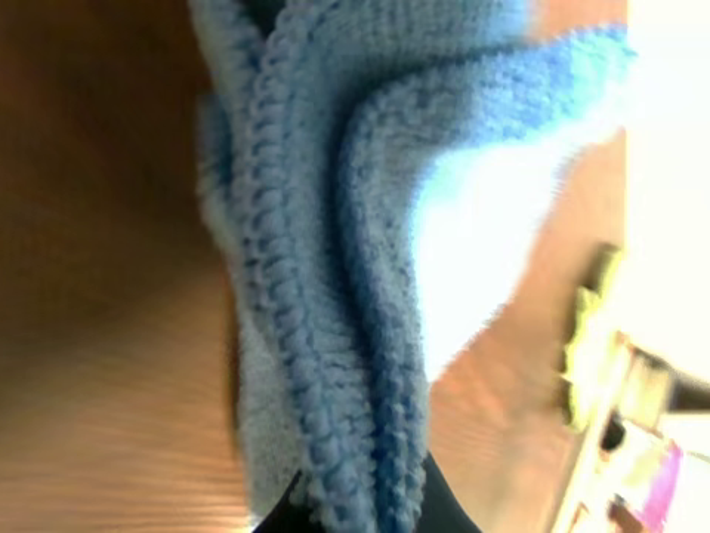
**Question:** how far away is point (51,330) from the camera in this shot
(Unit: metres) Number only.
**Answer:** 0.099

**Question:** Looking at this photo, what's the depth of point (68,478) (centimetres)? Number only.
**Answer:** 11.1

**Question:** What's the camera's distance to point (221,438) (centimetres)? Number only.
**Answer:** 14.6

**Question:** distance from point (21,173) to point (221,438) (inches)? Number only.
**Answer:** 3.7

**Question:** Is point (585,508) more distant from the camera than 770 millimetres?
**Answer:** Yes.

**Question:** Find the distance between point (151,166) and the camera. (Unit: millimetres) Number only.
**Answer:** 105

